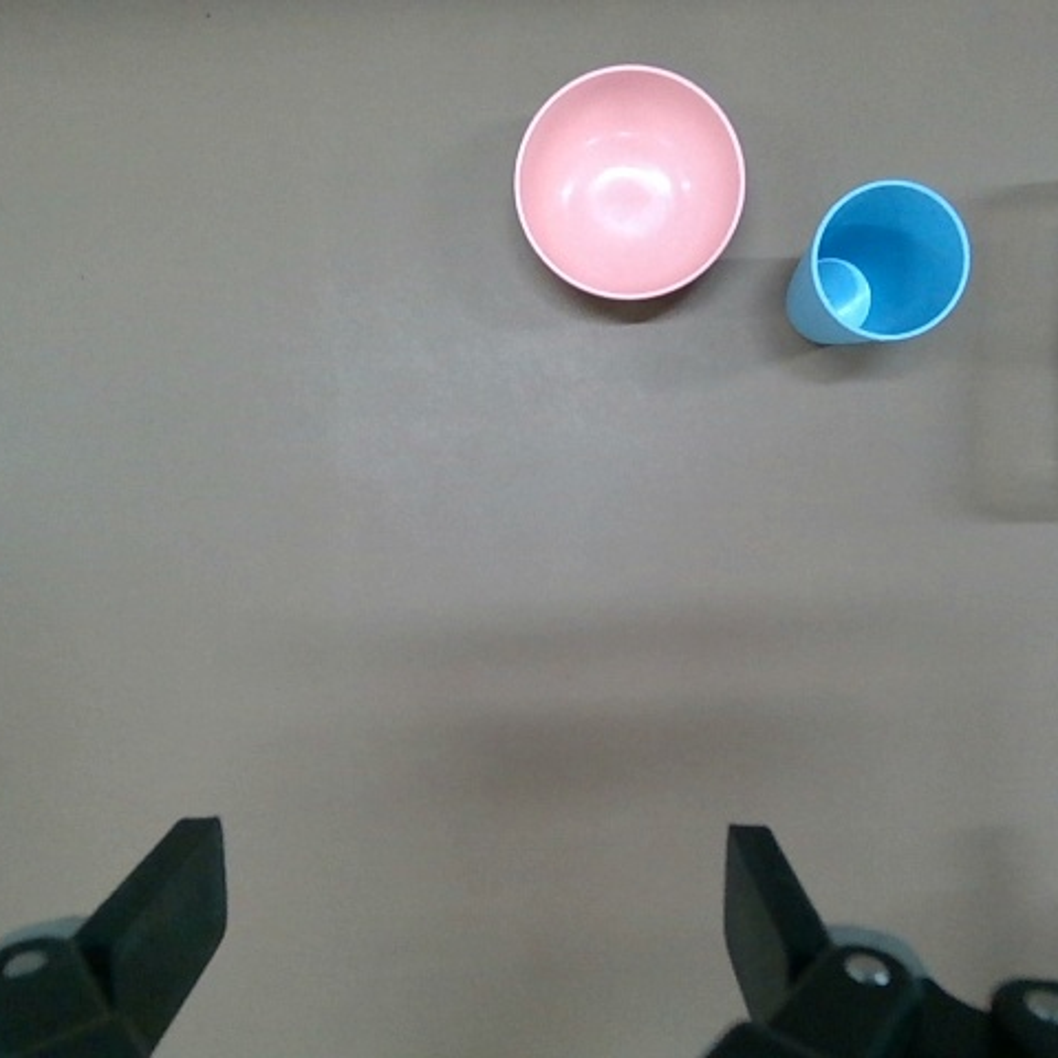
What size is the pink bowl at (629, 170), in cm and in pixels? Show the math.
Real size ≈ 13.4 cm
Edges: (629, 67), (629, 298)
Size in the image = 298 − 67 = 231 px
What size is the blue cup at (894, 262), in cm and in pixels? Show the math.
Real size ≈ 8.9 cm
Edges: (801, 262), (968, 262)
Size in the image = 968 − 801 = 167 px
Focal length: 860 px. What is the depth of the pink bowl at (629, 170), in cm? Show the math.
Depth = focal length × real size / size in the image = 860 × 13.4 / 231 = 49.9 cm
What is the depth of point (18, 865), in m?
0.590
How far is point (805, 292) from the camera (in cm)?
47.9
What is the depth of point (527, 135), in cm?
50.7
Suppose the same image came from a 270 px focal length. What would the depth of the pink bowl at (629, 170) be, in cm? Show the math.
Depth = focal length × real size / size in the image = 270 × 13.4 / 231 = 15.7 cm
